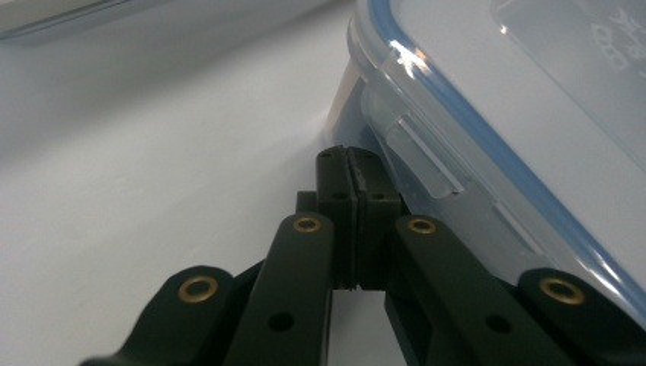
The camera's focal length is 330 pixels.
**Question:** How far back from the lens is pixel column 217, row 208? I need it in cm. Tell me briefly.
**Answer:** That's 11.6 cm.

**Question:** Q: distance between the box wall at pixel column 427, row 153 and pixel column 406, row 43? I need it in cm. Tell me briefly.
**Answer:** About 2.7 cm apart.

**Question:** For this image, determine the depth of pixel column 323, row 258. I need it in cm. Tell me briefly.
**Answer:** Approximately 6.7 cm.

**Question:** What is the distance between the camera and pixel column 406, row 43? I need it in cm. Tell me briefly.
**Answer:** 8.0 cm from the camera.

**Question:** Report the depth value at the box wall at pixel column 427, row 153. I need it in cm. Tell me briefly.
**Answer:** Depth: 8.4 cm.

**Question:** Where along the depth axis is pixel column 466, row 142, counting from the camera? I need it in cm. Tell me briefly.
**Answer:** 7.8 cm or so.

